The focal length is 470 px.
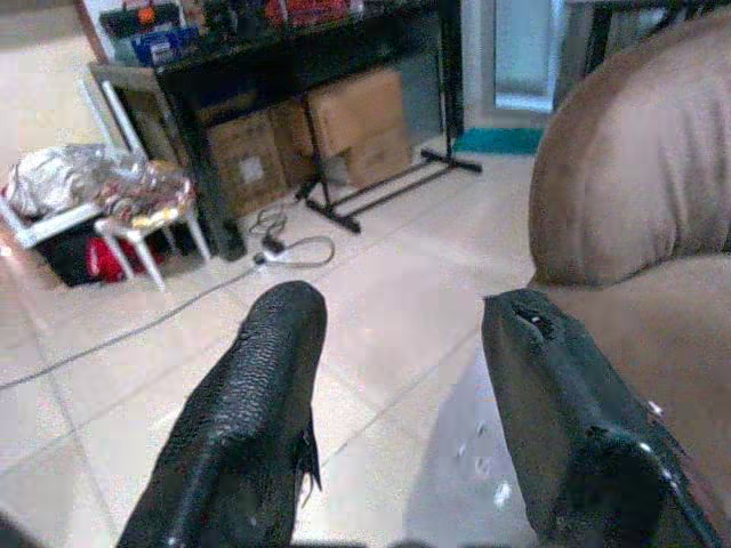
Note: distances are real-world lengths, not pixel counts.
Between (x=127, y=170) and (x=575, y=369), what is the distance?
170.1cm

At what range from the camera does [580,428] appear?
0.062 m

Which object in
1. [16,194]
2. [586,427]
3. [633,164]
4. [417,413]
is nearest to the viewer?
[586,427]

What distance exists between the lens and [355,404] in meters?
1.134

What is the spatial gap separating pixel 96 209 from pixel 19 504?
104.2cm

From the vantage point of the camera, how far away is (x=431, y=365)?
1198 mm

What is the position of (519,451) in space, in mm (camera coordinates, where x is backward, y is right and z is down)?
(-85, 27, 32)

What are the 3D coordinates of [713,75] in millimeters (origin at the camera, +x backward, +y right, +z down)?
(-720, 528, -309)

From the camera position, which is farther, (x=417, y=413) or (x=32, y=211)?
(x=32, y=211)

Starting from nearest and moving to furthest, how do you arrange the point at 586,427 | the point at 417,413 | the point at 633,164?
the point at 586,427 → the point at 633,164 → the point at 417,413

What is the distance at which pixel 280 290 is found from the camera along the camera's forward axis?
0.301ft

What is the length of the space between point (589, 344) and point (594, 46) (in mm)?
1261

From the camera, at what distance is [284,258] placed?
169.6 centimetres

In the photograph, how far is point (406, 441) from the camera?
3.385ft

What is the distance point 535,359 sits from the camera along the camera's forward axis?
0.073 metres

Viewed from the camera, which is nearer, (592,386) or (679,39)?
(592,386)

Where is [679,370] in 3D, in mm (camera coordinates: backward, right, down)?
(-582, 385, 120)

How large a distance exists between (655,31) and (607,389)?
133.1 centimetres

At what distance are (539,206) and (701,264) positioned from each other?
304 millimetres

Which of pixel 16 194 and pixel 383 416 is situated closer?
pixel 383 416

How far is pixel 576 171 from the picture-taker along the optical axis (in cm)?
69.4

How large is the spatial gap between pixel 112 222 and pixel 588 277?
4.955ft

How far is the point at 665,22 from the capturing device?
1.017 metres
